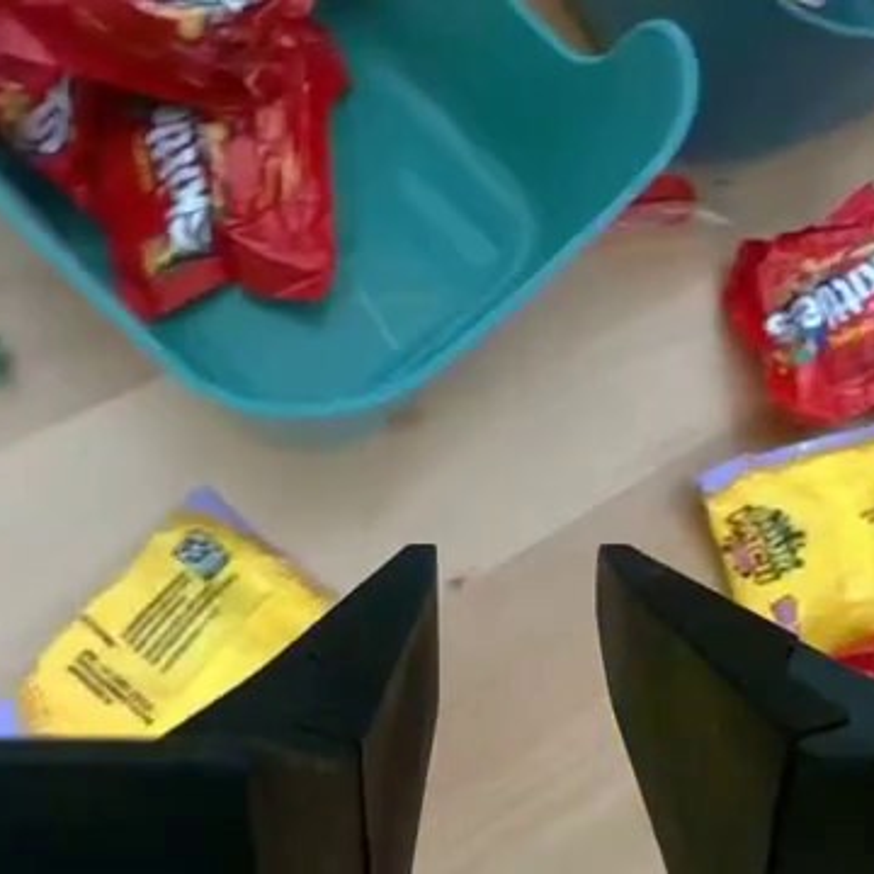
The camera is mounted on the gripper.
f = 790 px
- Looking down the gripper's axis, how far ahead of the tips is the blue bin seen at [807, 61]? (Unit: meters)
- Around 0.132 meters to go.
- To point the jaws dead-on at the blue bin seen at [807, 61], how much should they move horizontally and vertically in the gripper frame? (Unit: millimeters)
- You'd move 86 millimeters right and 80 millimeters up.
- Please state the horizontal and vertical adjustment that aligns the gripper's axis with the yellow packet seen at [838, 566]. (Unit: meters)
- Go 0.107 meters right and 0.058 meters down.
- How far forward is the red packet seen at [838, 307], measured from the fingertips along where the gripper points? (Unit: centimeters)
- Roughly 15.2 centimeters.
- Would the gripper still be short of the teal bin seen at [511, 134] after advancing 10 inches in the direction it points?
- no
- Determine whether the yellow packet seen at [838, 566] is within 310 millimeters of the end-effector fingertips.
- yes
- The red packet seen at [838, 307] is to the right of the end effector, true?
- yes
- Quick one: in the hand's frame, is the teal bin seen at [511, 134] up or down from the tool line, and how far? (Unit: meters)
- Move the gripper 0.063 meters up.
